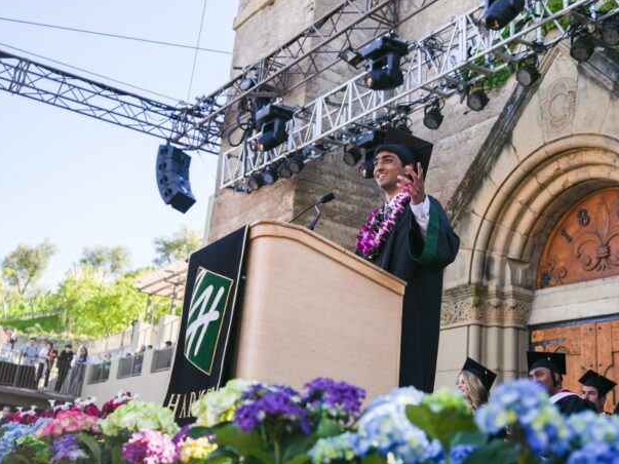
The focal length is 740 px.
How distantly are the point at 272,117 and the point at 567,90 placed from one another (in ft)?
17.1

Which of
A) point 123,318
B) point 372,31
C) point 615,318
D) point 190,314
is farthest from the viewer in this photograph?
point 123,318

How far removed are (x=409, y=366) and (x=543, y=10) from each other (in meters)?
6.83

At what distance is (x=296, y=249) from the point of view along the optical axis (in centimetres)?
244

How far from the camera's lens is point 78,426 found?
276 cm

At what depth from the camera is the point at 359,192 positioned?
13.5 metres

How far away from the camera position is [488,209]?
9317mm

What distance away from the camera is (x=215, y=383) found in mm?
2443

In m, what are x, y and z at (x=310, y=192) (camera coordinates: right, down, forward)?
(0.02, -0.69, 13.00)

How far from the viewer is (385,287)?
102 inches

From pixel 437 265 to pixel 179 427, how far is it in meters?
1.13

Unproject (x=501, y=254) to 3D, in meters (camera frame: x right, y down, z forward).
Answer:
(2.43, 0.28, 9.29)

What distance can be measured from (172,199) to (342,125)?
17.3 ft

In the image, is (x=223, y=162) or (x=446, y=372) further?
(x=223, y=162)

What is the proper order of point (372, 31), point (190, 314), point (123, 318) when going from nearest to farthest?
1. point (190, 314)
2. point (372, 31)
3. point (123, 318)

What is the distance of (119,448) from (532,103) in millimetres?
7754

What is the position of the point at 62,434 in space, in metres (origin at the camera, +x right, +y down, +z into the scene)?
(-0.91, 0.75, 2.78)

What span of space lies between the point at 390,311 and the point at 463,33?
7409 mm

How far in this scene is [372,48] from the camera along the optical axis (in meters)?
9.87

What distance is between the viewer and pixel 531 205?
918 cm

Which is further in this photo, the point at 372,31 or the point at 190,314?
the point at 372,31

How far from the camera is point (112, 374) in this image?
21.8m

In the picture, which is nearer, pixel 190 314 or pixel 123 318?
pixel 190 314
